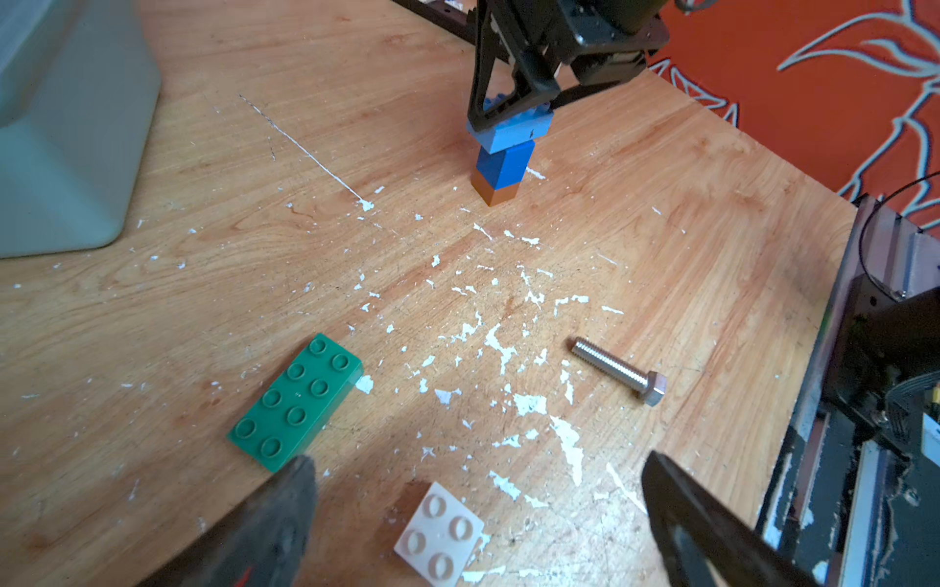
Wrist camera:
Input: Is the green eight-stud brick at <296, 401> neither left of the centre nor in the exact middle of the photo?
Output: no
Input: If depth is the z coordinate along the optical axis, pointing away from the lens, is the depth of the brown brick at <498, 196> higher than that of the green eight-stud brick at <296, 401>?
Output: yes
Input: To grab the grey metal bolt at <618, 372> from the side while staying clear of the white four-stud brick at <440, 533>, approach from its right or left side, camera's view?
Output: right
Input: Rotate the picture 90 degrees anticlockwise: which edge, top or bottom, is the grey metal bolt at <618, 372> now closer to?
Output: top
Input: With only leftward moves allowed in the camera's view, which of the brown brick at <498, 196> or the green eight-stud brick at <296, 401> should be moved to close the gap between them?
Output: the brown brick
